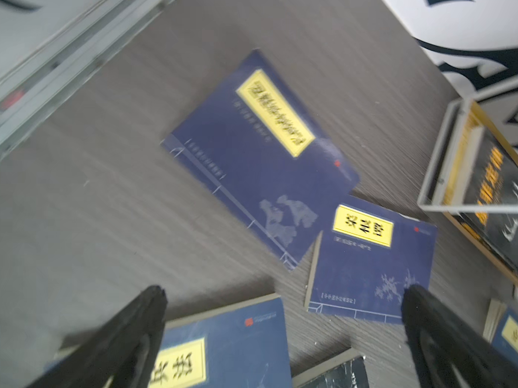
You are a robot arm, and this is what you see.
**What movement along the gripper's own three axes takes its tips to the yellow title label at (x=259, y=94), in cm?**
Left: 2.0cm; up: 3.0cm; forward: 19.5cm.

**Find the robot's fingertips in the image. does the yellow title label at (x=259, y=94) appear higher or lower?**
Higher.

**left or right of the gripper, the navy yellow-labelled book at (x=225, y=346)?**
Left.

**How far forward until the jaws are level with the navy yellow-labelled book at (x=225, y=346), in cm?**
6.7cm.

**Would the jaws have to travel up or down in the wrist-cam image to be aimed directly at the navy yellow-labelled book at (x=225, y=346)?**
Down.

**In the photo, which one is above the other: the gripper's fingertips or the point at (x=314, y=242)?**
The point at (x=314, y=242).

